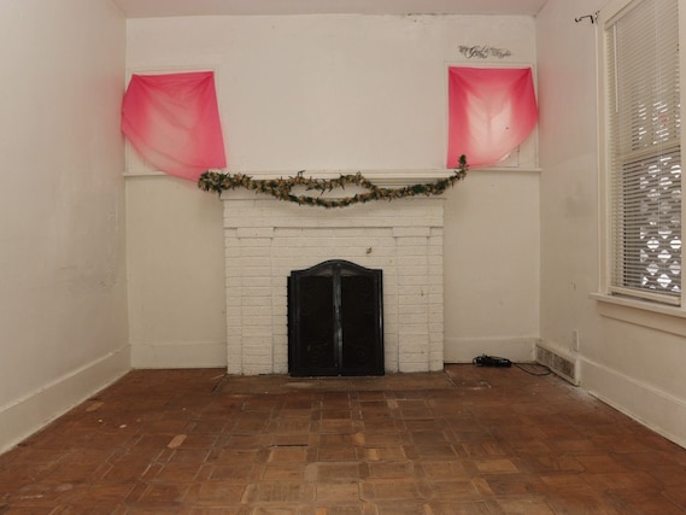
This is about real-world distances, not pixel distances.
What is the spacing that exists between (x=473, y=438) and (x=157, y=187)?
12.1 ft

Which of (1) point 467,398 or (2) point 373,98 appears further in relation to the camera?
(2) point 373,98

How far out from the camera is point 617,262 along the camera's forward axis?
353 centimetres

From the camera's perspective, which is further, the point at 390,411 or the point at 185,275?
the point at 185,275

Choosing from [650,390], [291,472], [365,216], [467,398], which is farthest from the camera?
[365,216]

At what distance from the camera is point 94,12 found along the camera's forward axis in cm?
412

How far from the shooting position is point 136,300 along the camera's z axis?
477 cm

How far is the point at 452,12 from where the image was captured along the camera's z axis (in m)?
4.74

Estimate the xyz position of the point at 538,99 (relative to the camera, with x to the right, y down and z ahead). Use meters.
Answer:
(1.96, -1.59, 4.77)

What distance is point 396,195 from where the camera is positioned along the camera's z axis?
4.42m

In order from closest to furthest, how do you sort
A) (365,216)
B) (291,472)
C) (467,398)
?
(291,472), (467,398), (365,216)

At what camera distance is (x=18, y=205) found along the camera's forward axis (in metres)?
3.05

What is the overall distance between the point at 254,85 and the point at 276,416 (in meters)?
3.17

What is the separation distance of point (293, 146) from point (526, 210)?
8.00 feet

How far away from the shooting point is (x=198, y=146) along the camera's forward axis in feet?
15.3

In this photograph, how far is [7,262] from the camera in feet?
9.64

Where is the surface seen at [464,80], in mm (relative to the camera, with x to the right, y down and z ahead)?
(1208, -1758, 4715)

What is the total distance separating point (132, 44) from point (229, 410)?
146 inches

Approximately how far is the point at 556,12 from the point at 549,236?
207 cm

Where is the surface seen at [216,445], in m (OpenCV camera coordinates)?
(-0.78, 1.16, 2.93)

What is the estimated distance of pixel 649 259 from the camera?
319cm

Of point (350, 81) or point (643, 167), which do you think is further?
point (350, 81)

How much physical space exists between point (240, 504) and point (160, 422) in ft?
4.36
